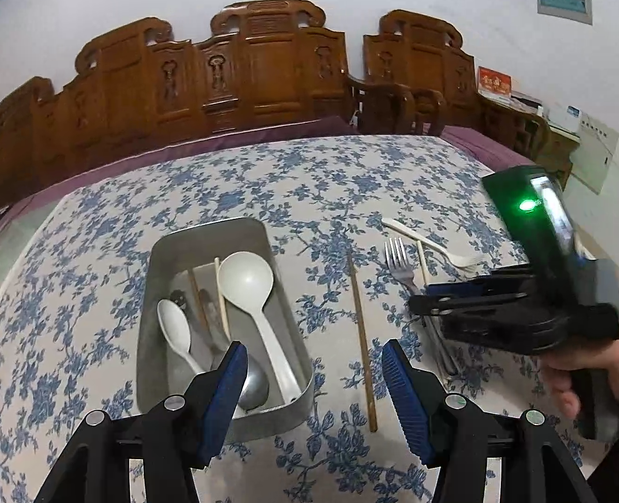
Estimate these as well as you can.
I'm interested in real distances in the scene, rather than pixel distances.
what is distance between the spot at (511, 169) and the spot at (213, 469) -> Approximately 0.274 m.
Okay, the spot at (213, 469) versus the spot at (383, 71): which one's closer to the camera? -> The spot at (213, 469).
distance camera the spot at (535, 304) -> It's roughly 0.123 m from the lens.
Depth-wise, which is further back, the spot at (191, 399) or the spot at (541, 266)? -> That would be the spot at (541, 266).
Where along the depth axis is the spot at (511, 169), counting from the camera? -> The depth is 0.124 m.
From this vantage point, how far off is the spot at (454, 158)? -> It's 0.619 m away.
